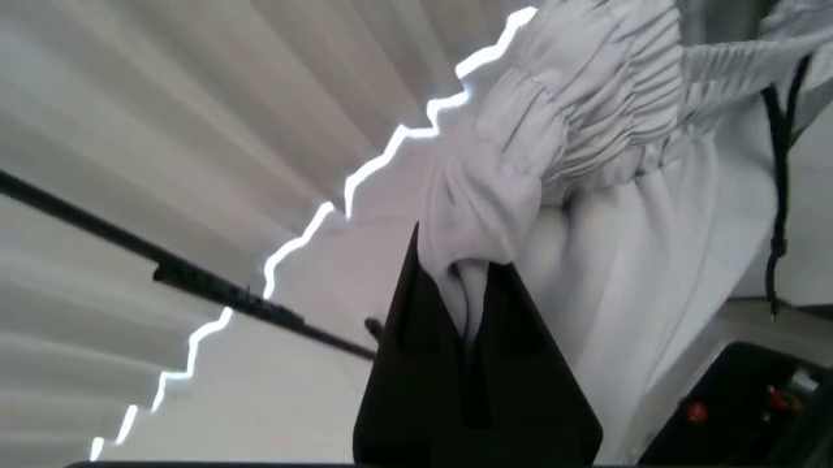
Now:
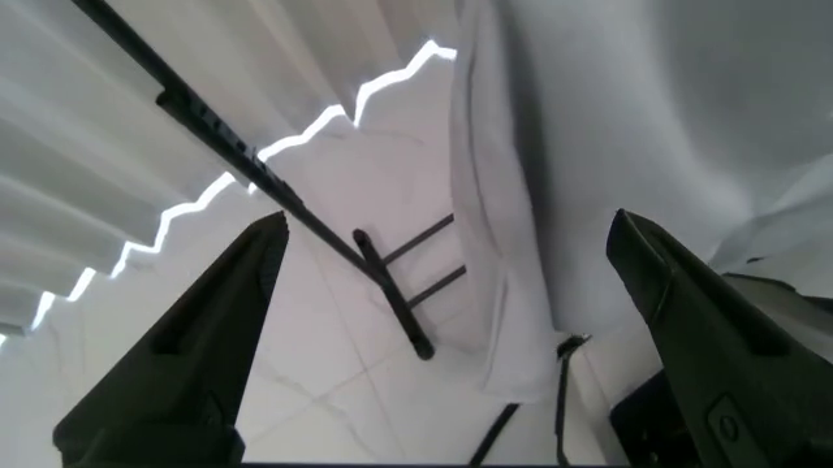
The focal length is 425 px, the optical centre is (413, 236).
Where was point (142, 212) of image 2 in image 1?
[171, 341]
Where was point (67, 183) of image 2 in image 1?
[99, 334]
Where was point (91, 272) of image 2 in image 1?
[134, 409]
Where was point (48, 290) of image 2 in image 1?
[98, 436]
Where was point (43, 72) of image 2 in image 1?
[66, 245]
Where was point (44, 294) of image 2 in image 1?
[95, 440]
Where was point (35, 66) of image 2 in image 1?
[59, 242]
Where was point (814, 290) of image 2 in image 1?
[819, 285]
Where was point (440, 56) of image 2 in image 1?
[412, 137]
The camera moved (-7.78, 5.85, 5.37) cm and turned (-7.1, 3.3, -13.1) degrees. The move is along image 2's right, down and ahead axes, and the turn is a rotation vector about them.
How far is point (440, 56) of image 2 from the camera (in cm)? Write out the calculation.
In image 1: (412, 137)
Lens distortion: small
Corrected for the turn = (412, 137) rotated by (7.1, -3.3, 13.1) degrees = (417, 80)
Parallax in y = 80 - 56 = 24 px
Pixels from centre = 80 - 236 = -156 px
Depth = (focal length * move down - pixels from centre * move ahead) / parallax = (425 * 5.85 - (-156) * 5.37) / 24 = (2486.25 - (-837.72)) / 24 = 3323.97 / 24 = 138.5 cm
